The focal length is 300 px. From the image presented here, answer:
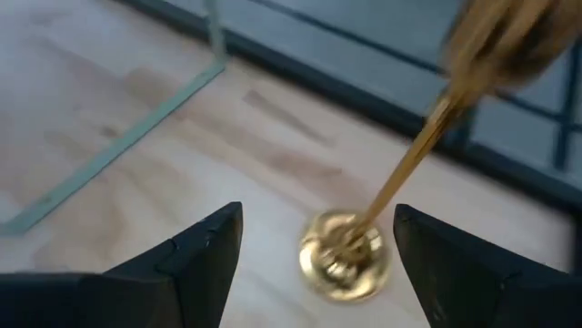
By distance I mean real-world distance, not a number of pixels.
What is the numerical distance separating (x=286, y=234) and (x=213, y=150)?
0.318 ft

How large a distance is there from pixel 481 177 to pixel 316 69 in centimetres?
18.3

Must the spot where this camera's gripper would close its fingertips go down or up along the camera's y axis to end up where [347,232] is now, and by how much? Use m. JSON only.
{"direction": "down", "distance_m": 0.031}

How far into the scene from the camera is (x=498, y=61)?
75 millimetres

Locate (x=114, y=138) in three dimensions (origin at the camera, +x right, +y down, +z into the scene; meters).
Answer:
(-0.154, -0.023, 0.256)

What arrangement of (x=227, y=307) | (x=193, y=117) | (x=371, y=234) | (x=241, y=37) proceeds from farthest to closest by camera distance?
(x=241, y=37)
(x=193, y=117)
(x=371, y=234)
(x=227, y=307)

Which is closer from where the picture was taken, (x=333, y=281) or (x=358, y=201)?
(x=333, y=281)

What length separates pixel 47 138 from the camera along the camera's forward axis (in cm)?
25.3

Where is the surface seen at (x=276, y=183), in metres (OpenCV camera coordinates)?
(-0.011, 0.015, 0.242)

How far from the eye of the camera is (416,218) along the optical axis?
8.9cm

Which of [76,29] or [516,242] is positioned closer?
[516,242]

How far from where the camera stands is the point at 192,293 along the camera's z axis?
0.214ft

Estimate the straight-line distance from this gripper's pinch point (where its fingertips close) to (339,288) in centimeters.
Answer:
11.5

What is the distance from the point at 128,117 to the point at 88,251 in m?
0.121

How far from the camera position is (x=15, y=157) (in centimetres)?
24.1

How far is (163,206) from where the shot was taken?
0.225m

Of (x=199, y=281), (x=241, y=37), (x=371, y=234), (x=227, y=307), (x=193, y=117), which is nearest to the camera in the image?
(x=199, y=281)

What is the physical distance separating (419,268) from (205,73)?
0.279m

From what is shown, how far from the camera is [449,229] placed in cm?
8.1

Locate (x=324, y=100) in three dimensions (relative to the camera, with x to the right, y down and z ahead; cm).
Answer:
(3.3, -6.4, 29.4)

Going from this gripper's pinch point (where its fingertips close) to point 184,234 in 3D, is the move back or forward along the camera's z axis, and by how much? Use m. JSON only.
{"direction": "back", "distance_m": 0.031}

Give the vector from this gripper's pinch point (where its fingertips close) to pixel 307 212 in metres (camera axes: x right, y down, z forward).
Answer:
(0.003, 0.019, 0.121)

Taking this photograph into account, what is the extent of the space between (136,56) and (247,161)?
0.182 metres

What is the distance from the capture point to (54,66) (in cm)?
29.9

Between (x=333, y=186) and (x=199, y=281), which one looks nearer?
(x=199, y=281)

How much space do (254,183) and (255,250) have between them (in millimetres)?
54

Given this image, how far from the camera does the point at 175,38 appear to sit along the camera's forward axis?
33.4 cm
